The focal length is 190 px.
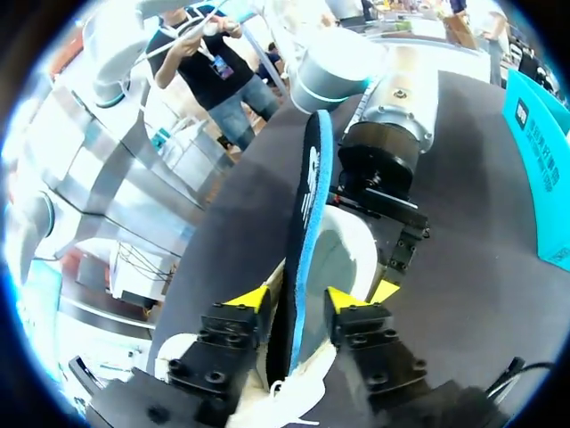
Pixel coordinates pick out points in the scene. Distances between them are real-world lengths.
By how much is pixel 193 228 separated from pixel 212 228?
372 mm

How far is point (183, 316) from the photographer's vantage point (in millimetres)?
291

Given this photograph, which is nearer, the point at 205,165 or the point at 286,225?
the point at 286,225

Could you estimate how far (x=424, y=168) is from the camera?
0.231m

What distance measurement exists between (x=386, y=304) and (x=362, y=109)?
0.241 m

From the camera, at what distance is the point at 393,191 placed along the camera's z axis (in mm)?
163

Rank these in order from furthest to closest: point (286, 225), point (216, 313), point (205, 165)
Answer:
point (205, 165) > point (286, 225) > point (216, 313)

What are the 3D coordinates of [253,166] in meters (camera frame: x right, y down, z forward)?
(-0.100, -0.119, 0.403)

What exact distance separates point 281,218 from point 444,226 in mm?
241

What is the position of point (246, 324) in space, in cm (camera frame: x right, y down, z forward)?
(-2.4, 4.8, 7.4)

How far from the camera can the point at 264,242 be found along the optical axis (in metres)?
0.290

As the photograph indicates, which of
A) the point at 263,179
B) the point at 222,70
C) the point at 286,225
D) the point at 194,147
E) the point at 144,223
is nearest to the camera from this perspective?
the point at 286,225

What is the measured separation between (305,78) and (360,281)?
27.7 centimetres

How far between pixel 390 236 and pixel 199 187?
113.2 cm

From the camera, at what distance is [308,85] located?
23.2 cm

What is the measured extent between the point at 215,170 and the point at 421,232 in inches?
47.45

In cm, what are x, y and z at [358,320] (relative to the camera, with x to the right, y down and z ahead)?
(2.8, 4.7, 7.5)

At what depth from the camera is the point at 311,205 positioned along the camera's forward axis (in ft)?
0.329

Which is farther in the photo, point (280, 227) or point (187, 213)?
point (187, 213)

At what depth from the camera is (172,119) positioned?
1718mm

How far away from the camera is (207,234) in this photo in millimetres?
362

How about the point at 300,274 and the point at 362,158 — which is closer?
the point at 300,274

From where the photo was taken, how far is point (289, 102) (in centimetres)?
50.2
